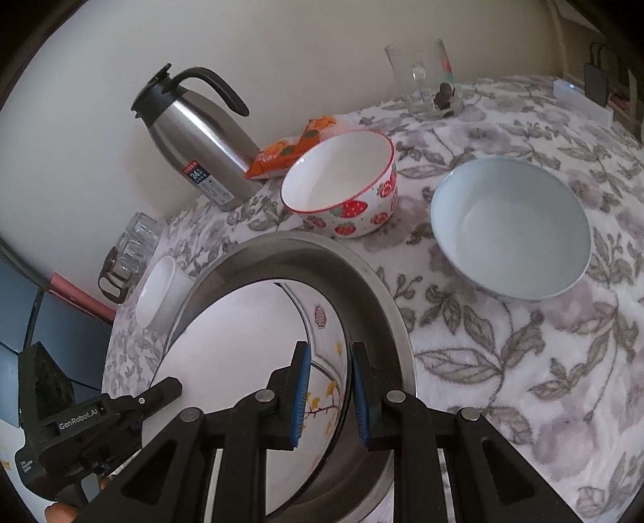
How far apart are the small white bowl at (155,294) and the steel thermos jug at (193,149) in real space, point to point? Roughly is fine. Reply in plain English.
23 centimetres

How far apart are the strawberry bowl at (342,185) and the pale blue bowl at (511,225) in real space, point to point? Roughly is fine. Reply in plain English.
18 centimetres

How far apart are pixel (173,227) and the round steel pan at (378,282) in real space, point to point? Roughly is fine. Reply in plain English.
60 centimetres

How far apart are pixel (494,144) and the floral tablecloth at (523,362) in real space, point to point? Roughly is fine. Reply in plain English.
23 centimetres

